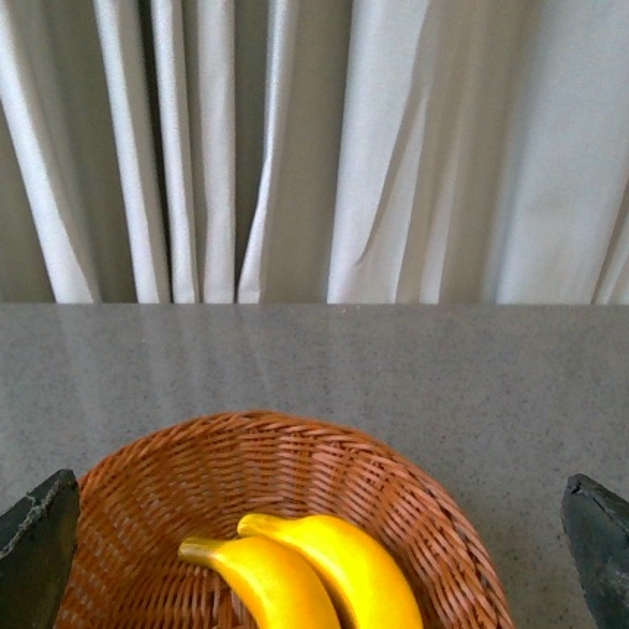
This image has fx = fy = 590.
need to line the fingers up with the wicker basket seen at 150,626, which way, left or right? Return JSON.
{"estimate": "left"}
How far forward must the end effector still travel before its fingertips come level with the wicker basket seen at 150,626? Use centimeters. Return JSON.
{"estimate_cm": 12.6}
